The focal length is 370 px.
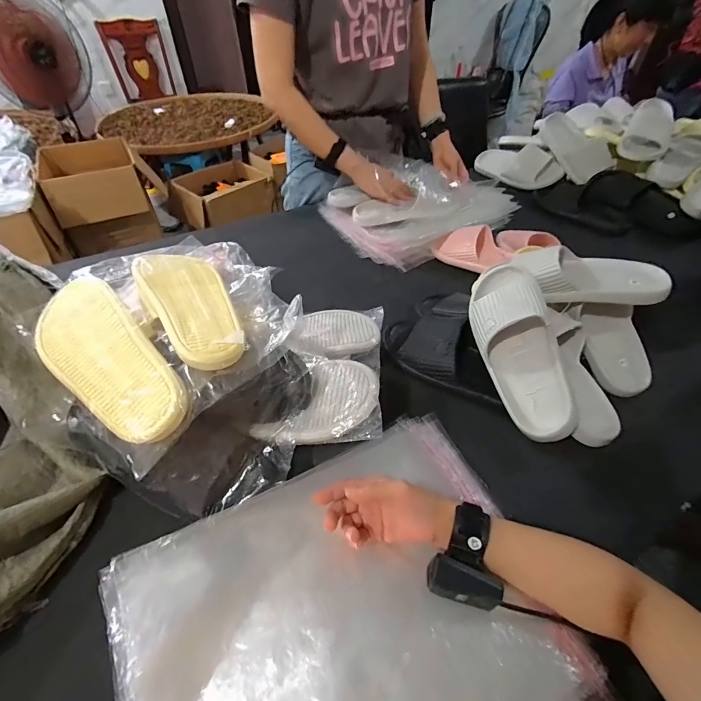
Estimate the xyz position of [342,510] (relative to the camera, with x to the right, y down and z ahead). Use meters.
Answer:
(-0.008, 0.177, 0.404)

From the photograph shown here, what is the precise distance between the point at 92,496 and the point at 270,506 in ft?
0.735

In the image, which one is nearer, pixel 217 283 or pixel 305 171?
pixel 217 283

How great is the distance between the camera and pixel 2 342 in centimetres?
49.7

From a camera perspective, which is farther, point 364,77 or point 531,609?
point 364,77

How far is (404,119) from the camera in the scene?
40.11 inches

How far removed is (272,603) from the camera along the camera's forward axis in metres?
0.367

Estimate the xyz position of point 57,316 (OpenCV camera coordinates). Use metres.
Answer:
(-0.356, -0.041, 0.444)

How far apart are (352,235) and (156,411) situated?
659 millimetres

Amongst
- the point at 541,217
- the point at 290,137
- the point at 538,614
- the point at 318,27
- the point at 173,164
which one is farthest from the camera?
the point at 173,164

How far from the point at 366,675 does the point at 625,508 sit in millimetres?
758

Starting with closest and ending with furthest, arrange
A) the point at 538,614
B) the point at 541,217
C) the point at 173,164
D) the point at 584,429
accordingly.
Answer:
the point at 538,614 < the point at 584,429 < the point at 541,217 < the point at 173,164

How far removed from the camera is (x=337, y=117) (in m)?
0.894

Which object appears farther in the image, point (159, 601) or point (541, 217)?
point (541, 217)

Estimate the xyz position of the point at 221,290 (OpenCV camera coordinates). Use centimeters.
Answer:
(-17.5, -8.2, 49.8)

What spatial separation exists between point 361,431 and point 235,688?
0.849ft

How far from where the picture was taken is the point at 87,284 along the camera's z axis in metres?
0.457

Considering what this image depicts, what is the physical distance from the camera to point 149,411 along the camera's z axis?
0.370m

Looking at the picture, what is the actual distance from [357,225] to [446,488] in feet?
2.169

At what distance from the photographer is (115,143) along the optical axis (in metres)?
2.069

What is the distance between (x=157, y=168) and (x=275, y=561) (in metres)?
2.758

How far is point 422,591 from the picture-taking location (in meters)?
0.380

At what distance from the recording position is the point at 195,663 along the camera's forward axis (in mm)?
335
